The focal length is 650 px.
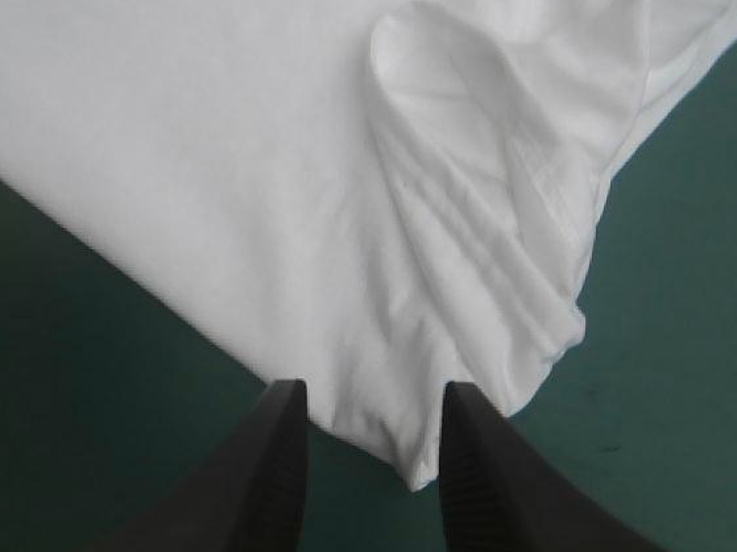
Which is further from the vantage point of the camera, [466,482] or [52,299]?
[52,299]

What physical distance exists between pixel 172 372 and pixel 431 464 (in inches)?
4.19

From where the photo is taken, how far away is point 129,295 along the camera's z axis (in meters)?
0.259

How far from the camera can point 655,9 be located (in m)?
0.264

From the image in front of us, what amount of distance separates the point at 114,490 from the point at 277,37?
7.42 inches

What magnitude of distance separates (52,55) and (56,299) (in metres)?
0.096

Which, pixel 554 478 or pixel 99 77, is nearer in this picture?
pixel 554 478

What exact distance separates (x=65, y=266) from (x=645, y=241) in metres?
0.230

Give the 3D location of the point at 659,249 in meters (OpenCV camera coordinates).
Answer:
(0.116, -0.011, 0.261)

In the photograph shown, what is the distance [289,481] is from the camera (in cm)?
10.3

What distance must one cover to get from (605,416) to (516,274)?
0.212 feet

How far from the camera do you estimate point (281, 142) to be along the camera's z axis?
0.839 ft

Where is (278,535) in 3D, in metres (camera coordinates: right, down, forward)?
(-0.013, 0.038, 0.096)

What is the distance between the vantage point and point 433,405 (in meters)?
0.251

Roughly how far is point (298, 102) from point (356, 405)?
0.121 meters

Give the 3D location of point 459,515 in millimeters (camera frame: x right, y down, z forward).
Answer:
(14, 38, 104)

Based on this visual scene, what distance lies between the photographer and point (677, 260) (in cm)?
26.1

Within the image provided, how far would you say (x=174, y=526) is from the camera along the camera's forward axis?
7.4 cm

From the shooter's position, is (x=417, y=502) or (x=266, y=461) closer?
(x=266, y=461)

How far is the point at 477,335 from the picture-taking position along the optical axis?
0.834ft

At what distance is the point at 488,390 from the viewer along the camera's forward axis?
251 mm
